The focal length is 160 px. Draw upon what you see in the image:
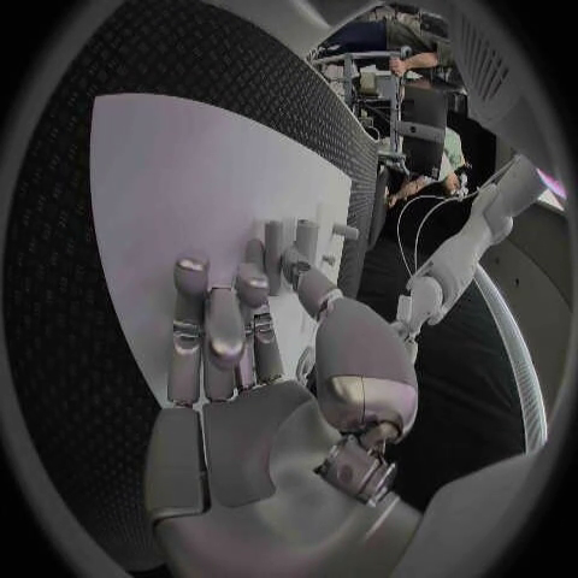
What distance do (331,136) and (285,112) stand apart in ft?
0.38

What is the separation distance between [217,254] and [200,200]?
0.03 m

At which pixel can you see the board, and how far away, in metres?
[167, 181], 0.070 metres

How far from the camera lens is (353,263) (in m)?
0.50

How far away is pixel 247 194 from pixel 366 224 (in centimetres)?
56.9

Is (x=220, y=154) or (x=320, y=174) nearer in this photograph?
(x=220, y=154)

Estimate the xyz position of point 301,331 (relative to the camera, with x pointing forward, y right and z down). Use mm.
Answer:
(276, 30, 61)

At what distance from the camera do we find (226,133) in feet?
0.29

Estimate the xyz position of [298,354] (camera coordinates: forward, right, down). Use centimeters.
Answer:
(29.2, 2.5, 10.1)

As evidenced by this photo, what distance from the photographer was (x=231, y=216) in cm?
11.2

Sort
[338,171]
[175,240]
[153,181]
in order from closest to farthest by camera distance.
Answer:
[153,181], [175,240], [338,171]

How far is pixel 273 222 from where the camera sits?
0.413 ft

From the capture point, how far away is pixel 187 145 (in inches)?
2.82

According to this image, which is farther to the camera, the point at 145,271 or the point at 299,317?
the point at 299,317

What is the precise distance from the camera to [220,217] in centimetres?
10.6

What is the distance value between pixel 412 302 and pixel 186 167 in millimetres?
437

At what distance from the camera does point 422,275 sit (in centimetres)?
31.9

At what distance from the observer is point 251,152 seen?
0.354 ft
